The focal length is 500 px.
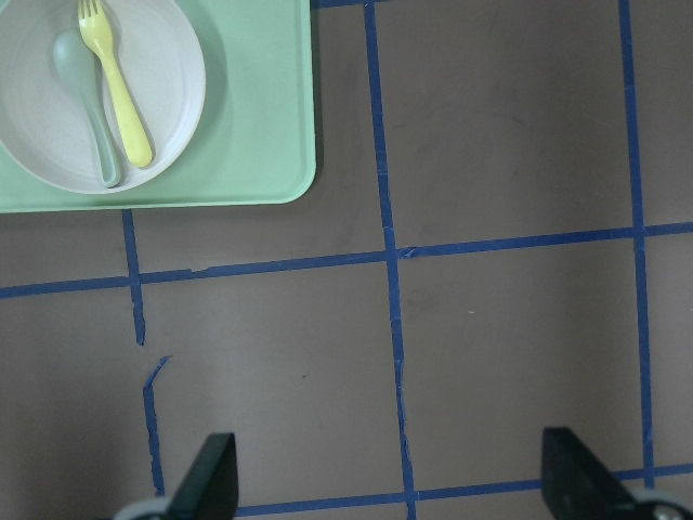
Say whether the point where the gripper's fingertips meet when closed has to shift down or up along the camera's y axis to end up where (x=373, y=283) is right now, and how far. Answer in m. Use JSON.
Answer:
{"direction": "up", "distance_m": 0.037}

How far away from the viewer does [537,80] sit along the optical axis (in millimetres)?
469

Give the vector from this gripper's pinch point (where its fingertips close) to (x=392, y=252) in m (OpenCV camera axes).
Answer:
(0.030, -0.066, 0.322)

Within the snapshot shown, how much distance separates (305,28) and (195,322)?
29.3 centimetres

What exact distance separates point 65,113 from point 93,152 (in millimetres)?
43

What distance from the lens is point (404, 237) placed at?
1.579 ft

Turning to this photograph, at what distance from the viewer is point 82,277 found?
479 mm

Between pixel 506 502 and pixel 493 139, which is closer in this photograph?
pixel 493 139

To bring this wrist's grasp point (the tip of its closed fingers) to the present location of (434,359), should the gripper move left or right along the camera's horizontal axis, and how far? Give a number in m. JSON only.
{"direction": "right", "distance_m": 0.073}

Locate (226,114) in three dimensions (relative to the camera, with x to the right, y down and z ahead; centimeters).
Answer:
(-11.3, -13.7, 46.7)

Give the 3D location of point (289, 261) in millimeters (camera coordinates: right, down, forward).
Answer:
(-56, 0, 482)

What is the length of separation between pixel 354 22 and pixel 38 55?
11.50 inches

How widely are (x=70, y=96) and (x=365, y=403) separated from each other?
0.40m

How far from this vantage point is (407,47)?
46.5 cm

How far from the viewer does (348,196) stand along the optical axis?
1.564 ft

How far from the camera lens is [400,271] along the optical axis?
1.588 feet

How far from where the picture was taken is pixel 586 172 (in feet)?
1.57

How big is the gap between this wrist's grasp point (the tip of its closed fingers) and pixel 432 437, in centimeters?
36.6

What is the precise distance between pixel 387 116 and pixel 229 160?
0.15 meters

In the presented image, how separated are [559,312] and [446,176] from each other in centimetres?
17.3

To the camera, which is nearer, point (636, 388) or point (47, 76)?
point (47, 76)

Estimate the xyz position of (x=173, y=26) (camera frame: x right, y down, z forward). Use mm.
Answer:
(-158, -214, 456)

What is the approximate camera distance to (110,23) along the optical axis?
45.7 centimetres

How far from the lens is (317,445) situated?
0.50 metres
